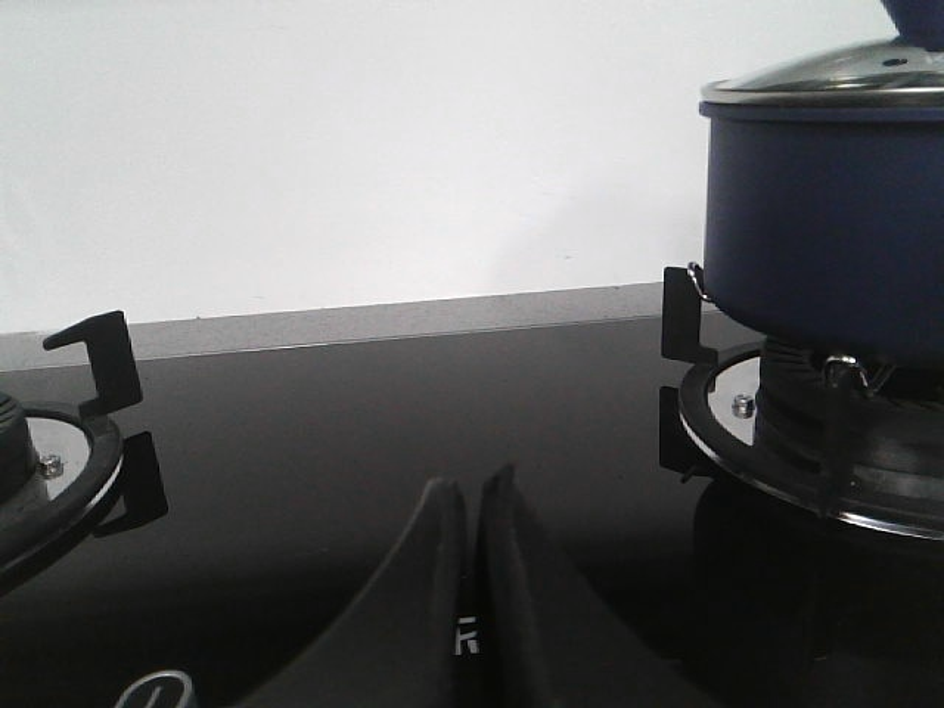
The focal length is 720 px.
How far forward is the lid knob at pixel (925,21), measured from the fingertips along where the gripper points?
0.189 m from the fingertips.
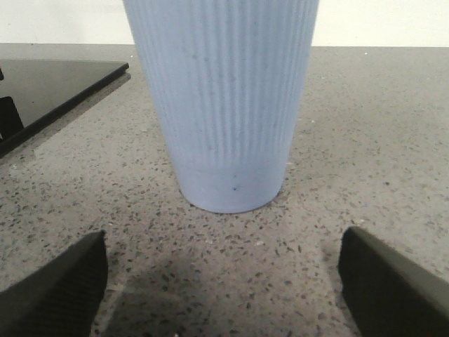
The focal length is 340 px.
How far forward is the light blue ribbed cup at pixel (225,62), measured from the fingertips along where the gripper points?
0.019 m from the fingertips.
